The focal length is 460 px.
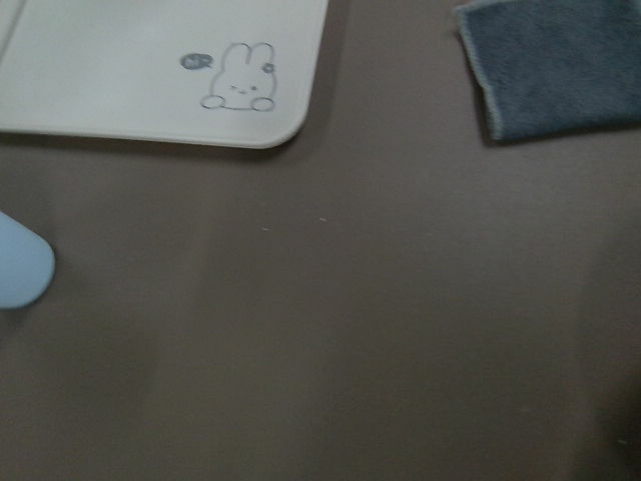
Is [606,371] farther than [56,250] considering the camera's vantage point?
No

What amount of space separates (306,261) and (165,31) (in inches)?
9.24

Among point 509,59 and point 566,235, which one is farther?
point 509,59

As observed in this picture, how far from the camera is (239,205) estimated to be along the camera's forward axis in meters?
0.336

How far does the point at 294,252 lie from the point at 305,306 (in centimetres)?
3.9

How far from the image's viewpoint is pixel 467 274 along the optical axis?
0.993 feet

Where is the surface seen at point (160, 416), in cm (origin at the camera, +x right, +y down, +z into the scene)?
(-10.5, 11.6, 30.2)

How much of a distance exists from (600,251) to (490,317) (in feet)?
0.273

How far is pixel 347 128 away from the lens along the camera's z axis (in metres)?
0.342

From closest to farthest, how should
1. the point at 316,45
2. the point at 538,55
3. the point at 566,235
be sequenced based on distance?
the point at 566,235, the point at 538,55, the point at 316,45

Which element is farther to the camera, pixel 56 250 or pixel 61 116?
pixel 61 116

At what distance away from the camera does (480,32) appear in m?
0.340

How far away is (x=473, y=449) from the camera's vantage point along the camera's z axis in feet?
0.899

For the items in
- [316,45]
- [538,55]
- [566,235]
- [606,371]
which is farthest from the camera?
[316,45]

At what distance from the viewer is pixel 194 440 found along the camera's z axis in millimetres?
295

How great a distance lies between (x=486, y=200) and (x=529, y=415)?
0.137 m

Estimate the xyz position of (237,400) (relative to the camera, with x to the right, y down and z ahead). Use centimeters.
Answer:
(-5.4, 10.4, 29.8)

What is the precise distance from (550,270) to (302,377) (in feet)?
0.567

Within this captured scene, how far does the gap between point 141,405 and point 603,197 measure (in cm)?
33.4

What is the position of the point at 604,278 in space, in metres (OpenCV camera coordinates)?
(0.178, 0.025, 0.291)

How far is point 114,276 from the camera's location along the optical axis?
333 mm

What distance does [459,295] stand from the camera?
300 millimetres

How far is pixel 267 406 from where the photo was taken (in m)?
0.295
